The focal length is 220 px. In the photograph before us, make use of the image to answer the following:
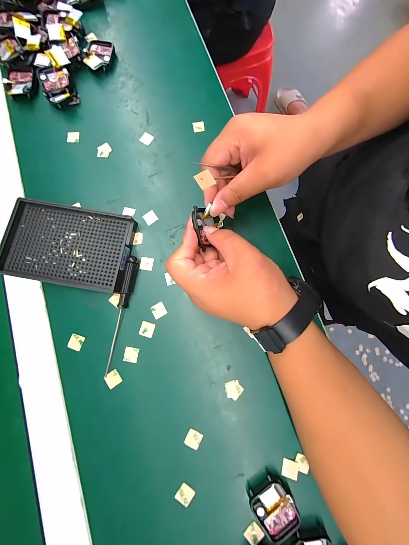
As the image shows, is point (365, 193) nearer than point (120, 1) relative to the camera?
Yes

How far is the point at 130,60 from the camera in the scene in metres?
0.291

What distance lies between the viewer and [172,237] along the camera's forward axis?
0.270m

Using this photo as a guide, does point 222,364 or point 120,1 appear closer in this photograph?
point 222,364

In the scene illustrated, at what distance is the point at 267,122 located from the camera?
0.605 feet

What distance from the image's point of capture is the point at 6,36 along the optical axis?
280 mm

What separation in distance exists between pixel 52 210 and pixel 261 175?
243mm

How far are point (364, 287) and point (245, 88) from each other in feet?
4.139

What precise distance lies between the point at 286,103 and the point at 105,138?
3.825ft

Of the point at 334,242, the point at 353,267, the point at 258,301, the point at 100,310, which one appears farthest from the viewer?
the point at 334,242

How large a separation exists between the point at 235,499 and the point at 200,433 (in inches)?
2.78

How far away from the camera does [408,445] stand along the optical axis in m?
0.189

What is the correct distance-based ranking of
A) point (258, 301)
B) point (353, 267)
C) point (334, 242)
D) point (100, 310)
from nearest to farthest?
point (258, 301), point (353, 267), point (100, 310), point (334, 242)

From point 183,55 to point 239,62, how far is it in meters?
0.545

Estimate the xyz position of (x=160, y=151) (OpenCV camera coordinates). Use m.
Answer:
(-0.059, -0.166, 0.281)

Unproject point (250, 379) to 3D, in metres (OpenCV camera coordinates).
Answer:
(0.052, 0.115, 0.256)

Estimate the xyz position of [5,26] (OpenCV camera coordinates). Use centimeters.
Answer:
(-28.2, -35.1, 27.7)

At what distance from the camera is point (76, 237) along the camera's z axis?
25.5cm

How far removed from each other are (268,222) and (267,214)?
0.011 meters

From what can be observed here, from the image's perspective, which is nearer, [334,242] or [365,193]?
[365,193]

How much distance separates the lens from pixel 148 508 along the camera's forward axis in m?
0.244

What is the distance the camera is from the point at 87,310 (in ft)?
0.862

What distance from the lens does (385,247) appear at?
0.218 m
